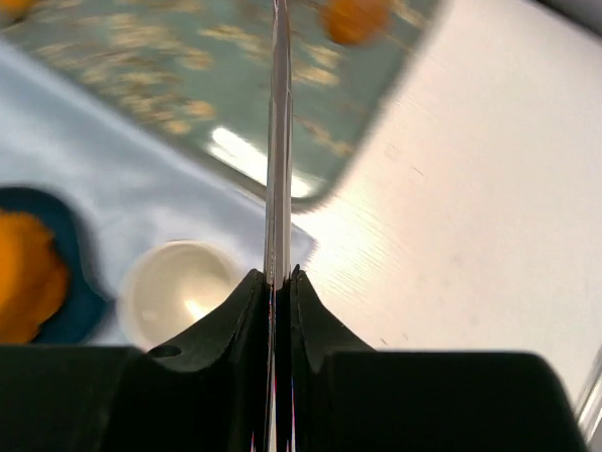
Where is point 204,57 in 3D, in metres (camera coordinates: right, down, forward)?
(-0.099, -0.173, 0.406)

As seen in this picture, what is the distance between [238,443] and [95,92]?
1.368ft

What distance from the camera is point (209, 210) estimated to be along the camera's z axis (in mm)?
383

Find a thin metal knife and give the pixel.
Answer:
(278, 128)

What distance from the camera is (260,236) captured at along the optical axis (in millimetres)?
382

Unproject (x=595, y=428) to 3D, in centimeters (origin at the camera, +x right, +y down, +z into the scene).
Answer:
(29.0, 19.9, 38.6)

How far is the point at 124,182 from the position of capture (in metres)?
0.39

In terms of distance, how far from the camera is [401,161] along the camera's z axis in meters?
0.41

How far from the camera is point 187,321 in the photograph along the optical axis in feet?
0.92

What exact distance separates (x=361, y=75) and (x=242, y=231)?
0.659 ft

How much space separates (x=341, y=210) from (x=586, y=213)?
25.4 cm

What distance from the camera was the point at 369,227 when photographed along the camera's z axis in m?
0.40

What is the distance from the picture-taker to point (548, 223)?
15.94 inches

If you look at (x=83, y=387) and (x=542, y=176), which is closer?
(x=83, y=387)

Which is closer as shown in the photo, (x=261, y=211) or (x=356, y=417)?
(x=356, y=417)

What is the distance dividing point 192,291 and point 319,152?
19.3 cm

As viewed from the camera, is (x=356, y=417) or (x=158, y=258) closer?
(x=356, y=417)

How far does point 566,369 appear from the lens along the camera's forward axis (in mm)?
385
